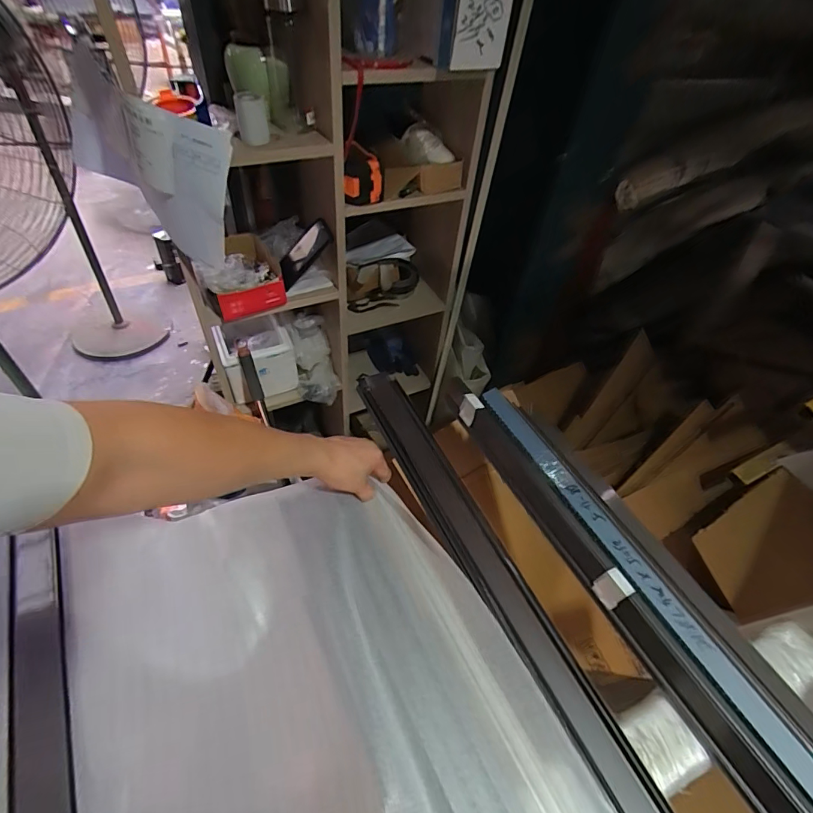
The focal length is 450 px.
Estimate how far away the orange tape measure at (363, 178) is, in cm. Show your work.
Endpoints: (357, 151), (357, 205)
True span ≈ 10.4 cm
Span in pixels = 205 - 151 = 54 px
Depth = focal length × true span / span in pixels = 450 × 10.4 / 54 = 86.7 cm
